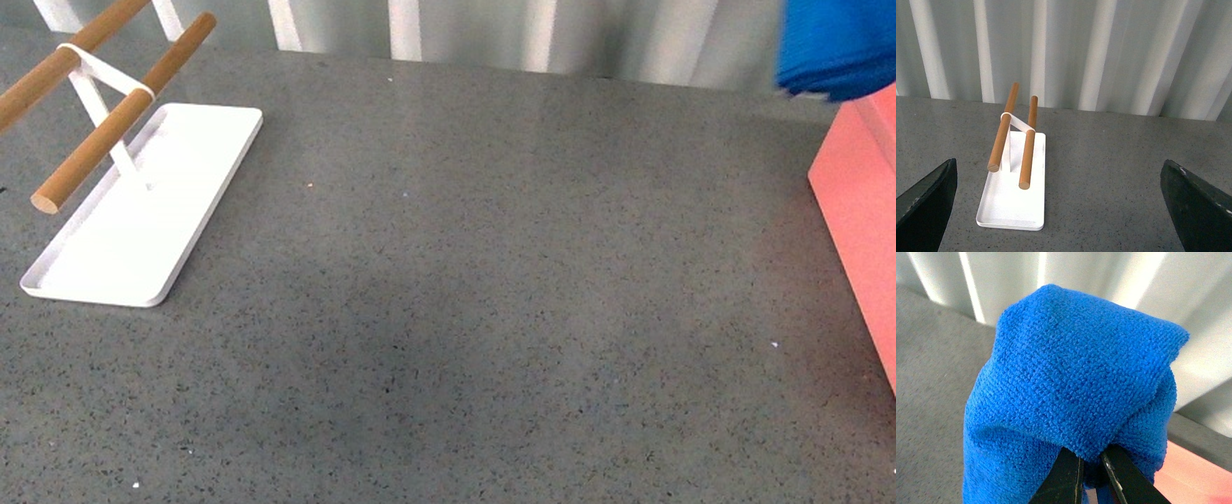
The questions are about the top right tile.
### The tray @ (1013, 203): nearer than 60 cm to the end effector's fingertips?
yes

